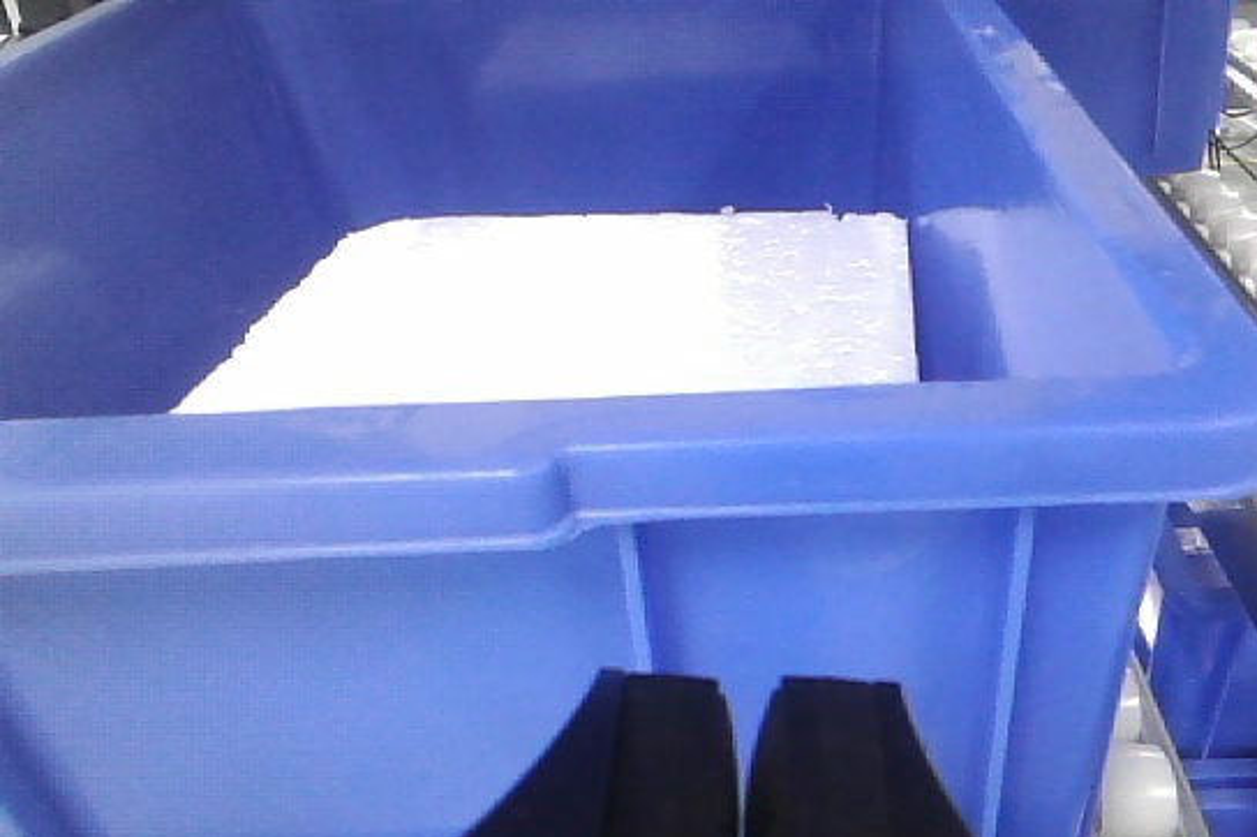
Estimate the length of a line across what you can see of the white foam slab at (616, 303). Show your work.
Real span ~ 25.2 cm
Endpoints: (263, 317), (912, 292)
Apparent span = sqrt((912 - 263)**2 + (317 - 292)**2) = 649 px
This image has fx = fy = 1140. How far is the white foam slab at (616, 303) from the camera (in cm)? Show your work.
Distance = focal length * real span / apparent span = 1140 * 25.2 / 649 = 44.3 cm
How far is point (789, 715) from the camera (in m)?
0.104
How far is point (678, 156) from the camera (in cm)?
61.1
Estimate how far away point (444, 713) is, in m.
0.224
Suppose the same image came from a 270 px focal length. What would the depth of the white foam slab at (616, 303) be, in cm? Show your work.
Distance = focal length * real span / apparent span = 270 * 25.2 / 649 = 10.5 cm
